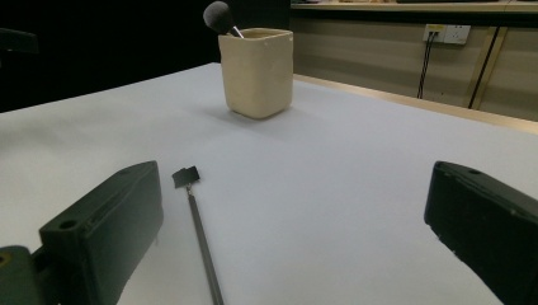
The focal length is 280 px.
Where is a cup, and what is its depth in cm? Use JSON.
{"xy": [256, 55], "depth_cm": 33.6}
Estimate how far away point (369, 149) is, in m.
0.308
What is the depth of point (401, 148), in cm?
30.9
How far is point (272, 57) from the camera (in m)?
0.350
